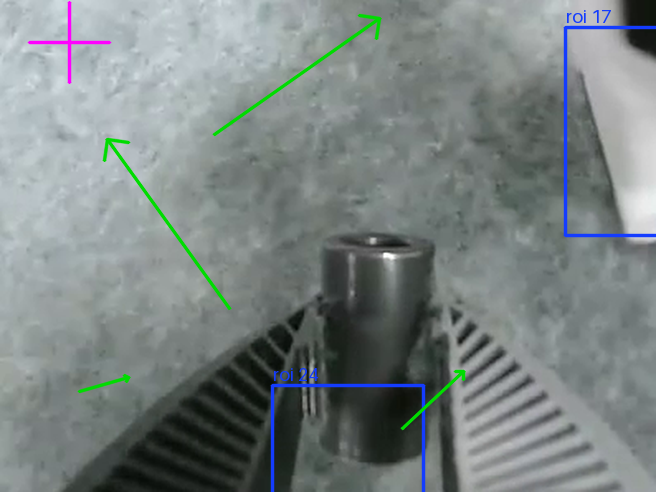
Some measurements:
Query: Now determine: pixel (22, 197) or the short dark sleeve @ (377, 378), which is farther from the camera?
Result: Pixel (22, 197)
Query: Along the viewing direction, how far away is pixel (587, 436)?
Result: Approximately 0.094 m
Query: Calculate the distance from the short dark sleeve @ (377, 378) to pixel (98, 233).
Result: Approximately 0.128 m
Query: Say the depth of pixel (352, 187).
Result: Approximately 0.201 m
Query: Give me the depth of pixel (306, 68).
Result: Approximately 0.223 m
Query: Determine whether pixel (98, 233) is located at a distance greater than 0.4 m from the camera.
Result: No
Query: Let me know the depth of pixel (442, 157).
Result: Approximately 0.195 m
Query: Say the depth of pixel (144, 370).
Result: Approximately 0.202 m
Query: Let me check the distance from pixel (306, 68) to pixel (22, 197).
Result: Approximately 0.101 m
